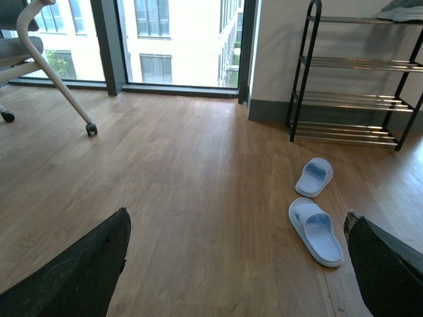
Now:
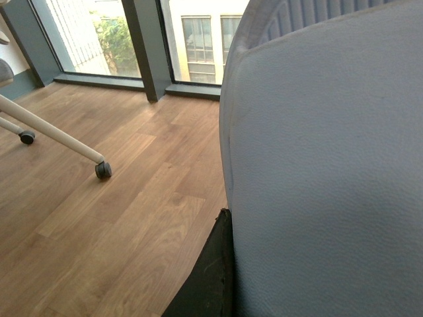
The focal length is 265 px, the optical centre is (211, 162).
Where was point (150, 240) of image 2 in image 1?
hidden
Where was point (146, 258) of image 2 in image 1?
hidden
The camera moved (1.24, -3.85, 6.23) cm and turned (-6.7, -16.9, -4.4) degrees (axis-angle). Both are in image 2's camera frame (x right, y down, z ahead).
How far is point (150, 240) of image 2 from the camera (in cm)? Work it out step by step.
In image 1: hidden, so can't triangulate
Depth: about 70.4 cm
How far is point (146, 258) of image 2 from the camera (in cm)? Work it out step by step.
In image 1: hidden, so can't triangulate
Depth: about 65.9 cm
